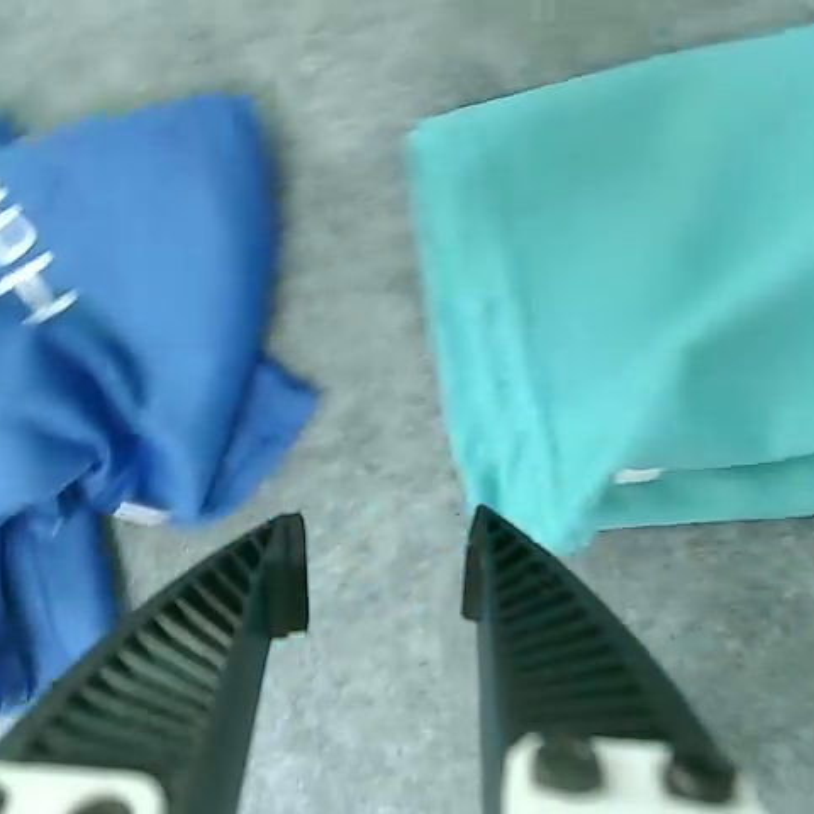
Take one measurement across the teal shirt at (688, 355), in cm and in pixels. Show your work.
Actual span ≈ 14.5 cm
Opposite edges: (645, 61), (712, 519)
Span in the image = √((712 - 645)² + (519 - 61)²) = 463 px
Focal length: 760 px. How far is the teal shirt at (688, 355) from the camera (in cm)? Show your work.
Distance from the camera = focal length · actual span / span in the image = 760 · 14.5 / 463 = 23.8 cm
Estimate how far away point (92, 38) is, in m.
0.26
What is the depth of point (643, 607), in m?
0.26
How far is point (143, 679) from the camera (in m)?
0.09
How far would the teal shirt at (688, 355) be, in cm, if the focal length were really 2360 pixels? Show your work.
Distance from the camera = focal length · actual span / span in the image = 2360 · 14.5 / 463 = 73.9 cm
